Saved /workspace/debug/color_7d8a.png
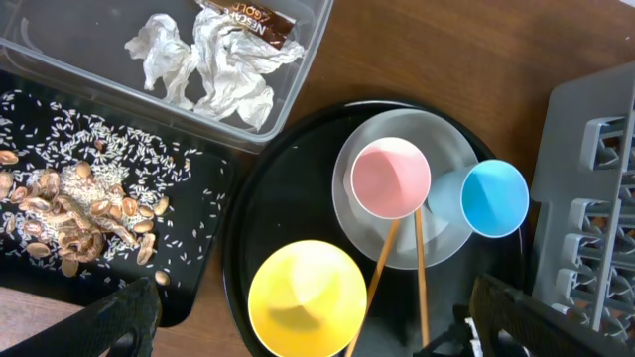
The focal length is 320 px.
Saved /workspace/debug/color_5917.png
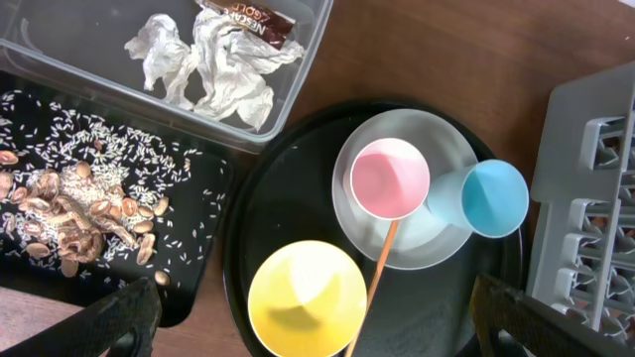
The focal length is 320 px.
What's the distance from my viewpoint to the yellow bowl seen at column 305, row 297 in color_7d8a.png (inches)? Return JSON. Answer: {"result_in": 14.3}
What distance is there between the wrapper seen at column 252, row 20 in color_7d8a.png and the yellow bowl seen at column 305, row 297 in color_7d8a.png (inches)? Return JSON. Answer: {"result_in": 12.2}
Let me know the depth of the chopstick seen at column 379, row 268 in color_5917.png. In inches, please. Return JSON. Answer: {"result_in": 14.0}
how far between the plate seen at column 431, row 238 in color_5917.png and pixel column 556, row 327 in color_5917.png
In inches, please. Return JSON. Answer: {"result_in": 13.5}
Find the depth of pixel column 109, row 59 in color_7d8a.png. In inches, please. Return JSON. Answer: {"result_in": 13.7}
